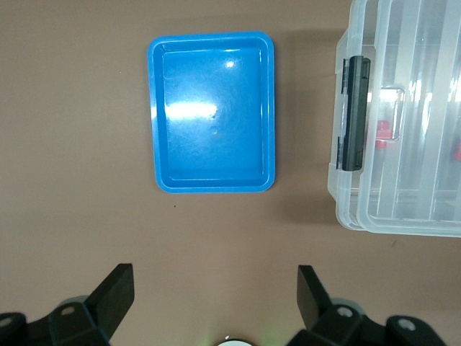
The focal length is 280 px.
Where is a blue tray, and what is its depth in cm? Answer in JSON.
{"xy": [212, 79], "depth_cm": 60.7}
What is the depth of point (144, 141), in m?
0.64
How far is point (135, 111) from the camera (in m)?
0.63
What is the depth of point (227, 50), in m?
0.59
